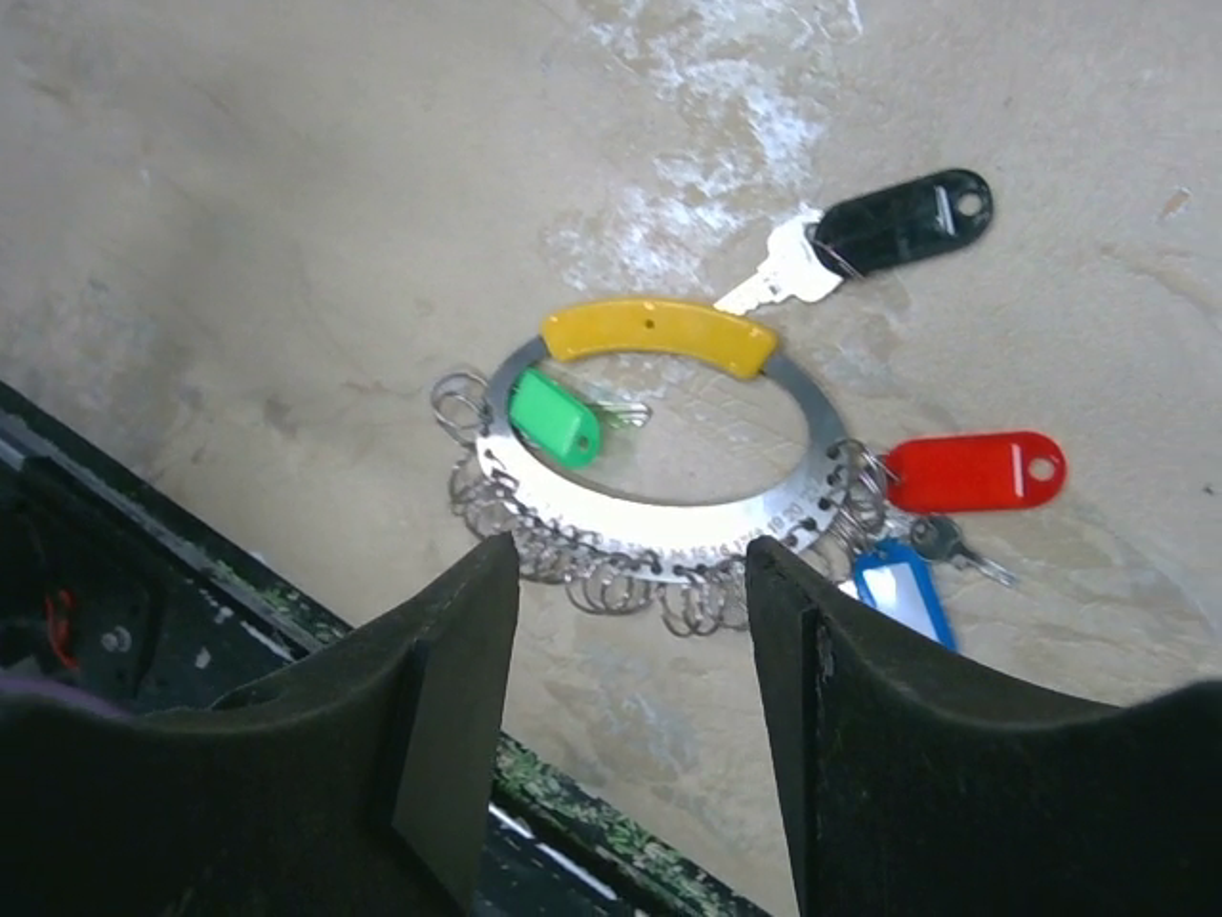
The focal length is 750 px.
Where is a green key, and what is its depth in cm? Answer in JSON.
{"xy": [548, 415], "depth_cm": 26.0}
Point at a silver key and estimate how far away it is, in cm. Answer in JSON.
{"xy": [936, 535], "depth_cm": 21.9}
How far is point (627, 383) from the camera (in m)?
0.26
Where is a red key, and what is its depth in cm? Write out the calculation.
Position in the image: (990, 469)
Endpoints: (974, 436), (978, 510)
Span in the image = sqrt((978 - 974)^2 + (510 - 436)^2) = 74 px
Real span ≈ 2.1 cm
Distance from the camera = focal length * real span / span in the image = 750 * 2.1 / 74 = 21.3 cm
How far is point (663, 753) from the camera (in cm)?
27.0
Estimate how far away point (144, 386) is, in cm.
36.6
